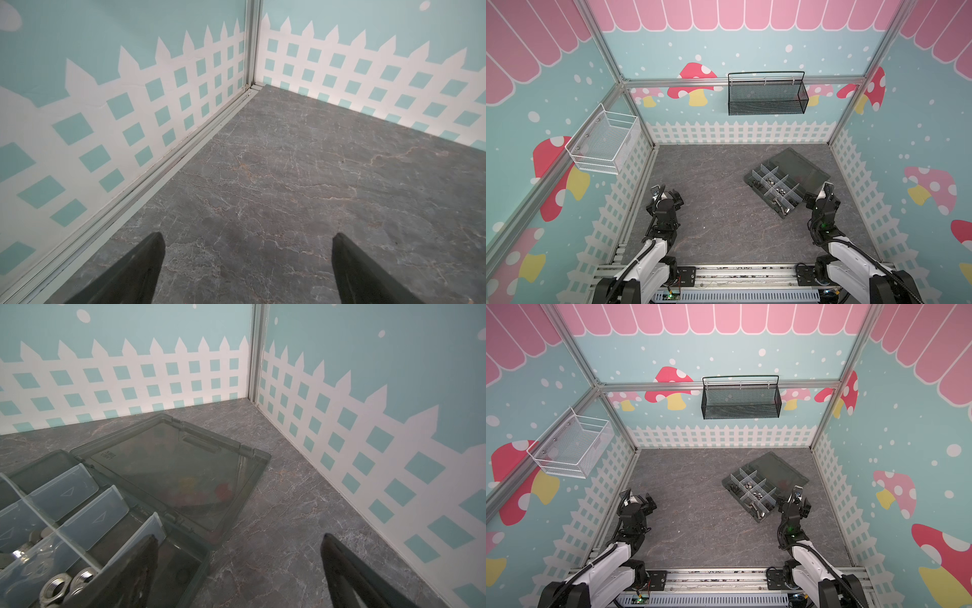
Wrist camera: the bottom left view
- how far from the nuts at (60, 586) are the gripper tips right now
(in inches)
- 8.9 inches.
